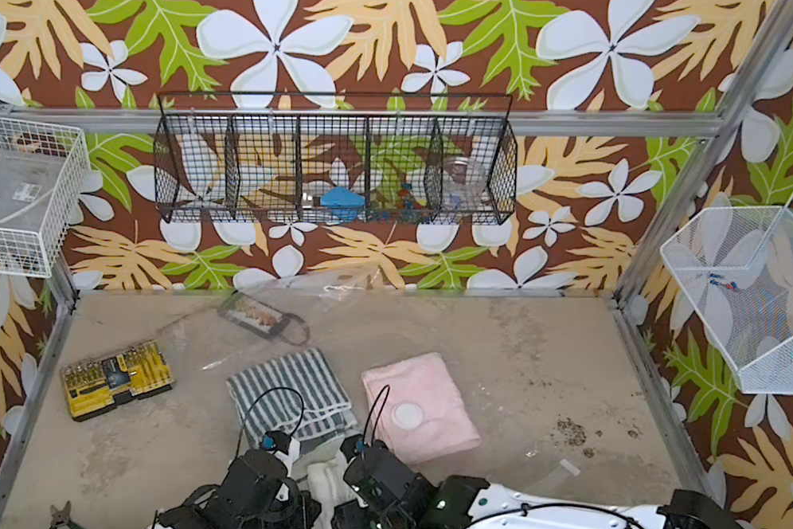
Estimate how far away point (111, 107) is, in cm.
95.1
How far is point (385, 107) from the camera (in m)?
0.952
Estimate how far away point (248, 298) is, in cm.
120.0
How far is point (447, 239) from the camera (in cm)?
117.2
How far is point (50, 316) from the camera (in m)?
1.225
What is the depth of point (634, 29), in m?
0.856
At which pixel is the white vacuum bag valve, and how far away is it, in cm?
(407, 414), 100.2 cm
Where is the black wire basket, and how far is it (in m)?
(273, 158), 1.000 m
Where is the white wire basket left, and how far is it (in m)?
(2, 194), 0.876 m
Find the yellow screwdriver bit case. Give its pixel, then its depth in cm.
(92, 386), 105.1 cm
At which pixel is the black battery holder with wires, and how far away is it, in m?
(251, 313), 1.174 m
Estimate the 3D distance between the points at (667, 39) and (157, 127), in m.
0.781
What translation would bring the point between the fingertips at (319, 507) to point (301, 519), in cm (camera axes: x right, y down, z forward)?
-2.4, -1.2, -10.5
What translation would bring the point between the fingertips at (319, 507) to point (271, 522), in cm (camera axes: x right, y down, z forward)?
-6.0, -1.7, -13.4
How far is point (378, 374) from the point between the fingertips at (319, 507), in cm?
29.7
